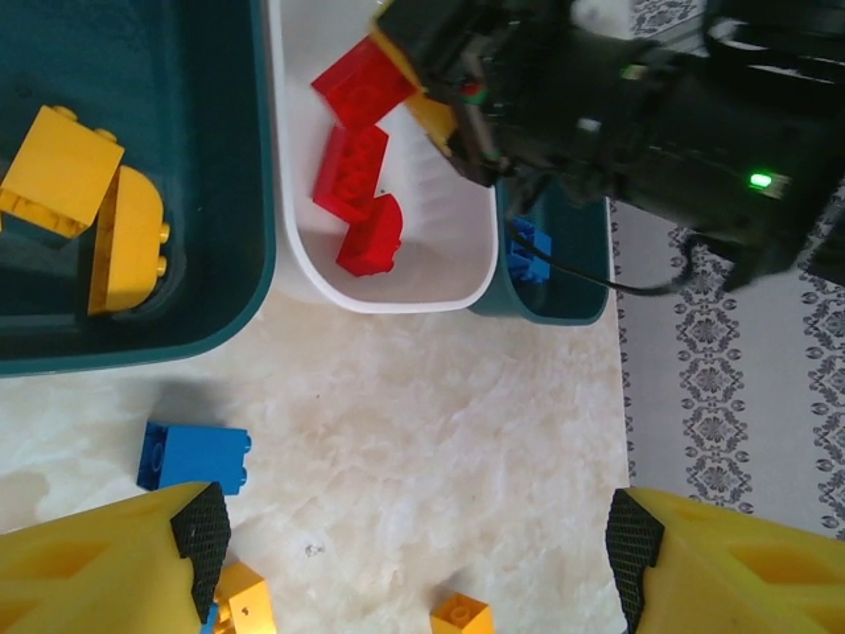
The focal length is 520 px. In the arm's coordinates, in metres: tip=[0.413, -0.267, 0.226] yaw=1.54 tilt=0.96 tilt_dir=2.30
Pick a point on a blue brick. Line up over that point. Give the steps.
Blue brick: at (180, 455)
Going straight down, the gripper lands at: (91, 440)
Error right in the image ≈ 0.028 m
Error up in the image ≈ -0.005 m
Image right, in the arm's axes = (cos(yaw), sin(yaw)) = (cos(1.54), sin(1.54)) = (0.031, 1.000)
Image up, in the arm's axes = (-sin(yaw), cos(yaw)) = (-1.000, 0.031)
Move = error right × image right + error up × image up = 0.028 × (0.031, 1.000) + (-0.005) × (-1.000, 0.031) = (0.006, 0.028) m
Goal = tip + move = (0.413, -0.267) + (0.006, 0.028) = (0.419, -0.239) m
Length of the move = √(0.006² + 0.028²) = 0.029 m
Already lined up (within 0.02 m)? 0.029 ≥ 0.02, so no
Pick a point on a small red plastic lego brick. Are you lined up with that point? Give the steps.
Small red plastic lego brick: at (365, 85)
Going straight down, the gripper lands at: (91, 440)
Error right in the image ≈ 0.080 m
Error up in the image ≈ 0.172 m
Image right, in the arm's axes = (cos(yaw), sin(yaw)) = (cos(1.54), sin(1.54)) = (0.031, 1.000)
Image up, in the arm's axes = (-sin(yaw), cos(yaw)) = (-1.000, 0.031)
Move = error right × image right + error up × image up = 0.080 × (0.031, 1.000) + 0.172 × (-1.000, 0.031) = (-0.170, 0.085) m
Goal = tip + move = (0.413, -0.267) + (-0.170, 0.085) = (0.243, -0.182) m
Length of the move = √((-0.170)² + 0.085²) = 0.190 m
Lined up (within 0.02 m)? 0.190 ≥ 0.02, so no
